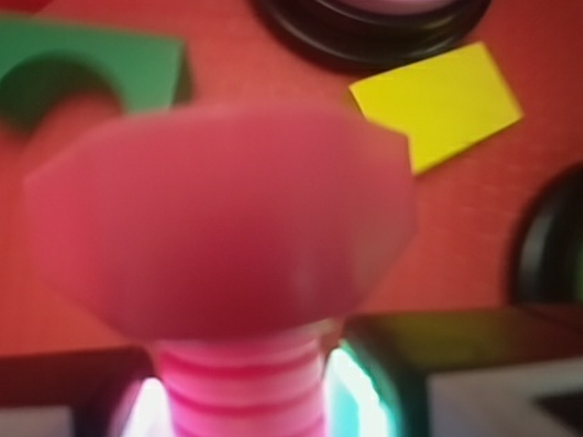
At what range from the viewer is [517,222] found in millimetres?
173

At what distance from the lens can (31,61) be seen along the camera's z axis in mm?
139

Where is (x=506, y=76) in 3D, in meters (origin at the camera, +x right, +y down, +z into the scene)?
(0.083, -0.054, 0.178)

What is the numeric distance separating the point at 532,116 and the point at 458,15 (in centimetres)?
5.2

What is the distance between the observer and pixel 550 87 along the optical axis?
0.592 ft

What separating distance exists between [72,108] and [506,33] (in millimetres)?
169

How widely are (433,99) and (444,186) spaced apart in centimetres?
3.2

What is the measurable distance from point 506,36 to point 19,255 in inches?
8.02

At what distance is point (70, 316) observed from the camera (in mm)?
158

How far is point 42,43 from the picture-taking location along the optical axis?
5.45 inches

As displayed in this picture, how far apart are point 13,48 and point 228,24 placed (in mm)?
75

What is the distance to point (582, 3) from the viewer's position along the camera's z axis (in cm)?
18.8

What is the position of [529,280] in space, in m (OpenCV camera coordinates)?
(0.081, 0.021, 0.158)

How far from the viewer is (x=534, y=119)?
0.18 metres

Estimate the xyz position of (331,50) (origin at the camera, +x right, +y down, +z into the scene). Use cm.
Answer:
(1.4, -5.7, 15.5)

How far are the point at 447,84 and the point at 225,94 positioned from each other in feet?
0.26

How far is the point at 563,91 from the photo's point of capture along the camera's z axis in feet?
0.59

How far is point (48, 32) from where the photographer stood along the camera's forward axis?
0.455 ft
